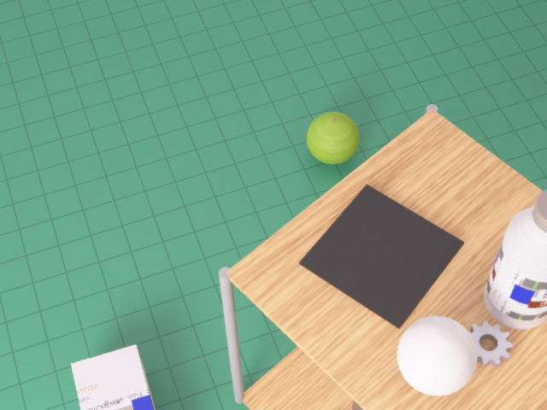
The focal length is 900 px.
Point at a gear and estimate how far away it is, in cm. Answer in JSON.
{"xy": [497, 339], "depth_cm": 68.1}
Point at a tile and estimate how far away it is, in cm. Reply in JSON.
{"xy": [382, 255], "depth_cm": 72.9}
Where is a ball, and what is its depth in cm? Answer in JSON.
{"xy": [437, 355], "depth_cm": 62.5}
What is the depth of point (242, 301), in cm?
101.1
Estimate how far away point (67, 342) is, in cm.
98.6
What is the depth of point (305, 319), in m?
0.70
